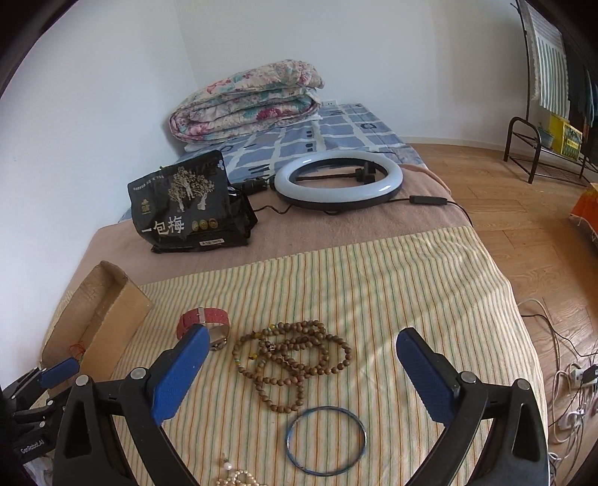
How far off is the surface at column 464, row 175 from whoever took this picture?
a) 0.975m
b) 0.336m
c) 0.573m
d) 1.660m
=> a
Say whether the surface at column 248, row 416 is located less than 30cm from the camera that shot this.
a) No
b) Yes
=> b
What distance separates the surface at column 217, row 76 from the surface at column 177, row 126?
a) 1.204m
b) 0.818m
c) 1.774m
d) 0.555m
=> d
